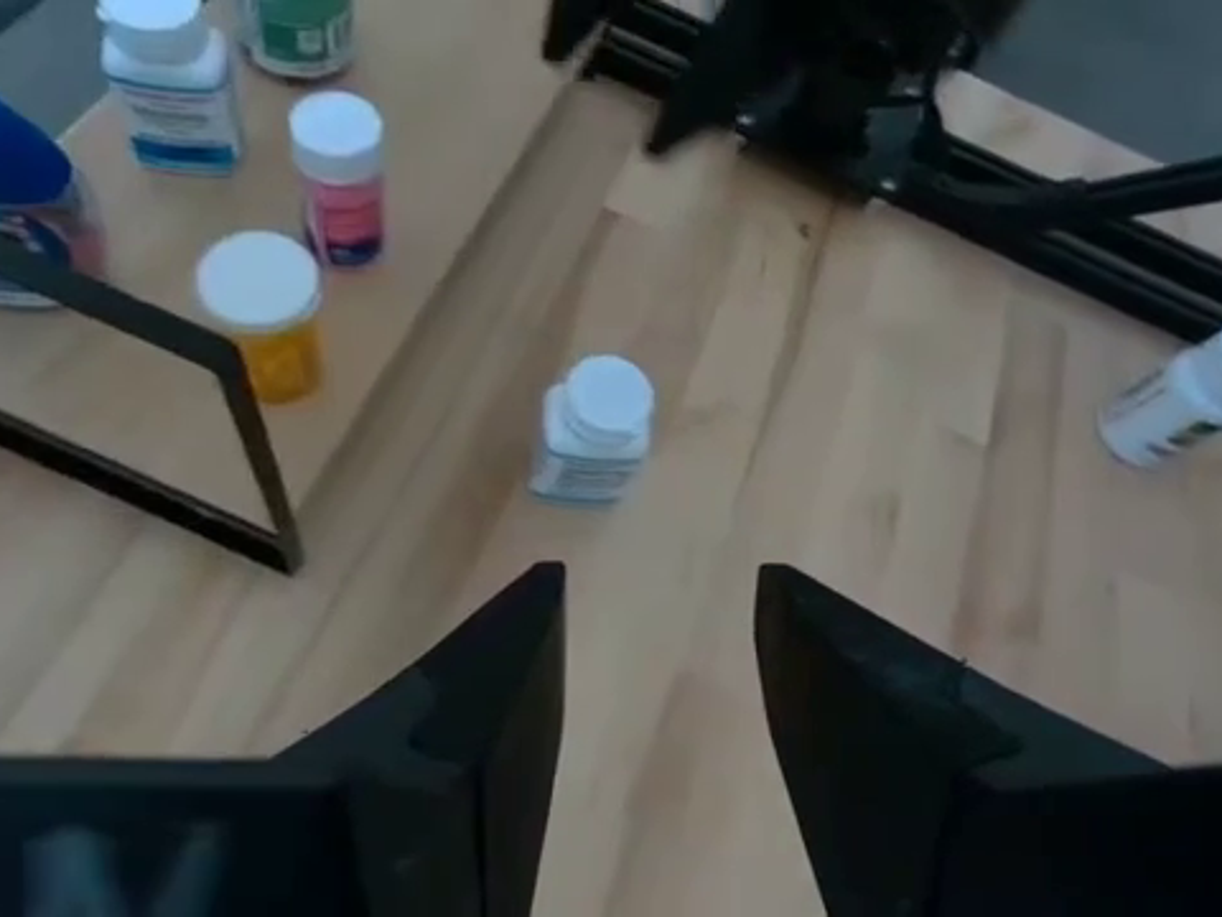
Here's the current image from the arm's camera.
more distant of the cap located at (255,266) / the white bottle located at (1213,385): the white bottle
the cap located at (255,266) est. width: 0.04 metres
